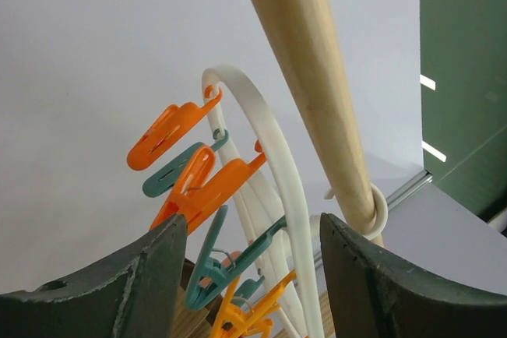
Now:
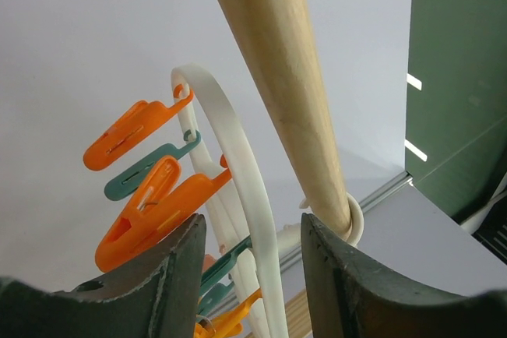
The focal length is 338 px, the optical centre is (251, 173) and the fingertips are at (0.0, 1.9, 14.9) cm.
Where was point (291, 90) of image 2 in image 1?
[317, 78]
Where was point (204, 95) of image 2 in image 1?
[237, 87]
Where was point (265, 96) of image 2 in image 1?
[293, 85]
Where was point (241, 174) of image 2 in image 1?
[275, 156]
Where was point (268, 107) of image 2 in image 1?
[295, 96]
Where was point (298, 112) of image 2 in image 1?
[323, 98]
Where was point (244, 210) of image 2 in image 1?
[279, 190]
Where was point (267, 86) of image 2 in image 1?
[295, 75]
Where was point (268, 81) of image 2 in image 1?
[296, 70]
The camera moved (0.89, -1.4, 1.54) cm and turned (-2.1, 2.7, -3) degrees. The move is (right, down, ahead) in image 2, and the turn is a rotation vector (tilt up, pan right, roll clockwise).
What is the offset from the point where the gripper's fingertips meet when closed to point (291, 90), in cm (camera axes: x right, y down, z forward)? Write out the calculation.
Match in image 1: (317, 78)
Lens distortion: small, but there's too little parallax to triangulate reliably
Estimated depth ≈ 13.7 cm
Right of the camera = (x - centre x) · depth / focal length = (291 - 251) · 13.7 / 338 = 1.6 cm
Down from the camera = (y - centre y) · depth / focal length = (90 - 173) · 13.7 / 338 = -3.4 cm
From the fingertips = (right, down, depth) - fingertips = (1.6, -3.4, 13.7) - (0.0, 1.9, 14.9) = (1.6, -5.3, -1.2) cm
If I closed now, would that point be between the fingertips? no
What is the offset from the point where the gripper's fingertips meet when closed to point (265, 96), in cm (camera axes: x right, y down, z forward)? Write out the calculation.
Match in image 1: (293, 85)
Lens distortion: small
Without the rotation = (293, 85) rotated by (2.1, -2.7, 3) degrees = (282, 74)
Disparity in y = 74 - 96 = -22 px
Pixels from centre = 74 - 173 = -99 px
Depth = (focal length · move down - pixels from centre · move ahead) / disparity = (338 · (-1.4) - (-99) · 1.54) / (-22) = (-473.2 - (-152.46)) / (-22) = -320.74 / (-22) = 14.6 cm
Right of the camera = (x - centre x) · depth / focal length = (265 - 251) · 14.6 / 338 = 0.6 cm
Down from the camera = (y - centre y) · depth / focal length = (96 - 173) · 14.6 / 338 = -3.3 cm
From the fingertips = (right, down, depth) - fingertips = (0.6, -3.3, 14.6) - (0.0, 1.9, 14.9) = (0.6, -5.2, -0.3) cm
If I closed now, would that point be between the fingertips? no
